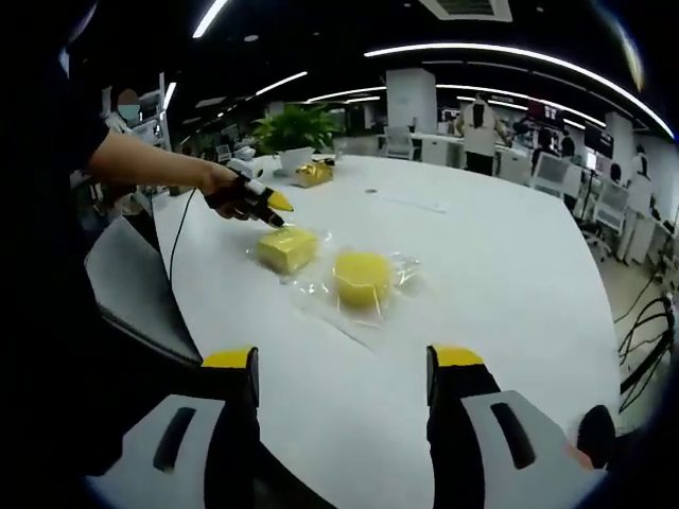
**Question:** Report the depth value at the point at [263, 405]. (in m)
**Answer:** It's 0.175m away.

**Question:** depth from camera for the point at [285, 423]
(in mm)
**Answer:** Around 159mm.

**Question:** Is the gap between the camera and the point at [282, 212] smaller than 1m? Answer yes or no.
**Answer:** Yes.

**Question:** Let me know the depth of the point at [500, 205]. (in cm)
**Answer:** Roughly 54.3cm from the viewpoint.

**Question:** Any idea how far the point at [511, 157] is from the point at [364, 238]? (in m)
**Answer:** approx 2.878m

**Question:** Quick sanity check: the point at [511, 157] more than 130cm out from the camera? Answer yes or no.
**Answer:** Yes.

